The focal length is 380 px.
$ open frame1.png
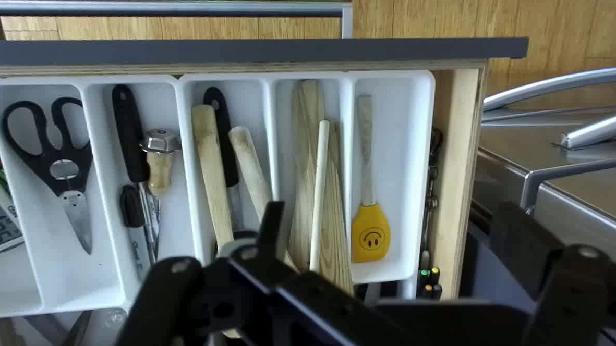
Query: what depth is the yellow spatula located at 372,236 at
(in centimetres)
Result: 52.6
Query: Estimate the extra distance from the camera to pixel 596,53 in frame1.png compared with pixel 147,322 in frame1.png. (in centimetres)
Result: 126.5
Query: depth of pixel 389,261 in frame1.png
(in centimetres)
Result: 53.8
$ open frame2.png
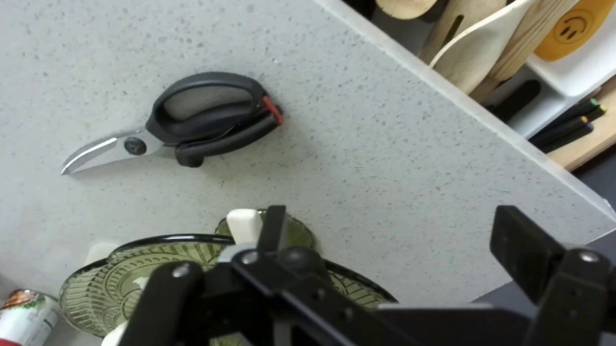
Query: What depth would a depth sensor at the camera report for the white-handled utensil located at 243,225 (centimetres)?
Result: 22.2
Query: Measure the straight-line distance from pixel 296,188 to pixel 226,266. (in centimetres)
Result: 26.2
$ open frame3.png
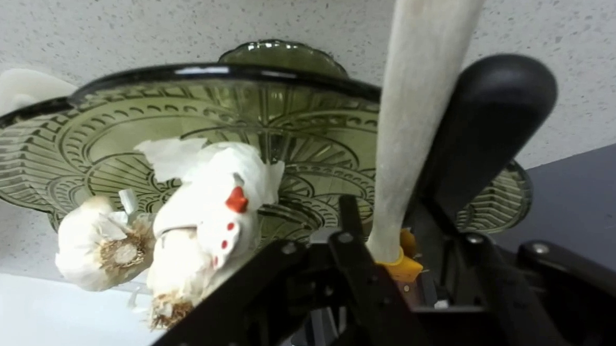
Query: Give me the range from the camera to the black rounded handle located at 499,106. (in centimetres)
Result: 10.5
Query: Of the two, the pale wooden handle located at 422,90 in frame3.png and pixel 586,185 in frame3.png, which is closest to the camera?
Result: pale wooden handle located at 422,90 in frame3.png
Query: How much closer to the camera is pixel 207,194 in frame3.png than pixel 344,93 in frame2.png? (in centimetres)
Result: 15.3
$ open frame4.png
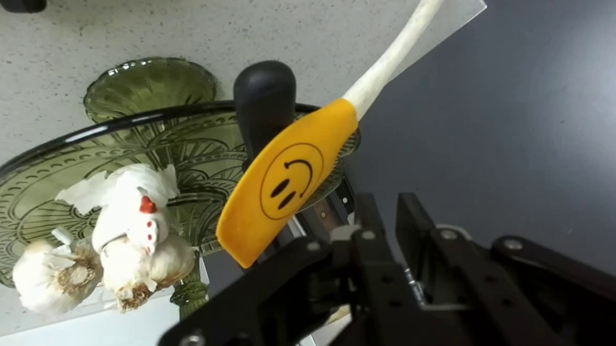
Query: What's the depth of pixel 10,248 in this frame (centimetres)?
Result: 26.6
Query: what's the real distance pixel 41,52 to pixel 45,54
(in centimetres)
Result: 0.3
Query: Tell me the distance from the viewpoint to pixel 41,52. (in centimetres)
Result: 26.9
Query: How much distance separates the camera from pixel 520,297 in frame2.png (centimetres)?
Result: 43.2
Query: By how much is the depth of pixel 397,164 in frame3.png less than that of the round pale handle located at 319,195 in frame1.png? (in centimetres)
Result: 32.3
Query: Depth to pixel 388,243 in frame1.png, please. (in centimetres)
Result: 53.6
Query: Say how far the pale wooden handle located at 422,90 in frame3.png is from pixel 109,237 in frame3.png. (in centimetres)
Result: 17.8
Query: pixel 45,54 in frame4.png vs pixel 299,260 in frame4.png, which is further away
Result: pixel 45,54 in frame4.png
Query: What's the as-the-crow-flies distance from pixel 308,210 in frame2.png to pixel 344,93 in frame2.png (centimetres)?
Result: 14.2
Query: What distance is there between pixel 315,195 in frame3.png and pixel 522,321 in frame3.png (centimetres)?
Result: 14.6
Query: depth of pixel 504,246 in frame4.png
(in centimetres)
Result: 11.7
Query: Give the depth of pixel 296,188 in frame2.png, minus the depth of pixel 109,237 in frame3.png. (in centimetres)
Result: 17.5
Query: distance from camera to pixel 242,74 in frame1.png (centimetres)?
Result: 38.9
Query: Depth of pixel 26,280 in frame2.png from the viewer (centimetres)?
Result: 53.6
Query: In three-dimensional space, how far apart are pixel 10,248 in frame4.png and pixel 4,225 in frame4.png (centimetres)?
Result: 4.1
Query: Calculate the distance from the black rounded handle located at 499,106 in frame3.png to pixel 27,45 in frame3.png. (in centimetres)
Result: 31.2
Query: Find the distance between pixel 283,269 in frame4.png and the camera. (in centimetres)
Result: 10.7
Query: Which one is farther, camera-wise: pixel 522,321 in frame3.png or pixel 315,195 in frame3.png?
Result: pixel 315,195 in frame3.png
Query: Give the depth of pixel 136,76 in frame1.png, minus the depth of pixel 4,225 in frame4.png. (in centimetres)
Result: 14.7
